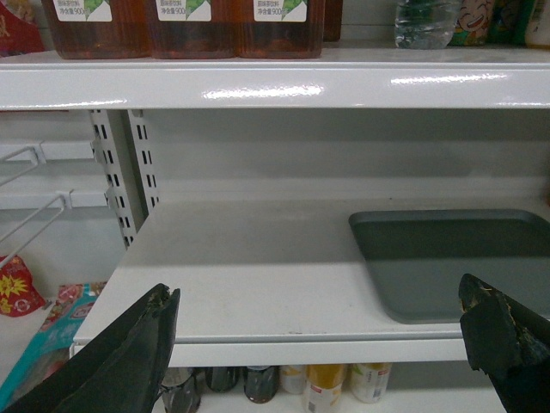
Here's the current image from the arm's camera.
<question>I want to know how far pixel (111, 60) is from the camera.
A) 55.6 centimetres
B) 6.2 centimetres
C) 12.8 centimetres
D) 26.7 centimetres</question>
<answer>D</answer>
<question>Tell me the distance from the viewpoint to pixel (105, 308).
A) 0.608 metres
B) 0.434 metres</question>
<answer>B</answer>
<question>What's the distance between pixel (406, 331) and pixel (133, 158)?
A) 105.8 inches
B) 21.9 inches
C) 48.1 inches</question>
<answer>B</answer>
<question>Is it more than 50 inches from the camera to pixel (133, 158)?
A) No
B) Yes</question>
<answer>A</answer>
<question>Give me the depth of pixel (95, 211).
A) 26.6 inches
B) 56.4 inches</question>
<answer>A</answer>
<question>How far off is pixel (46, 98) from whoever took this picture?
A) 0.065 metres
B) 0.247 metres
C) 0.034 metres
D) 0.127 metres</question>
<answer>B</answer>
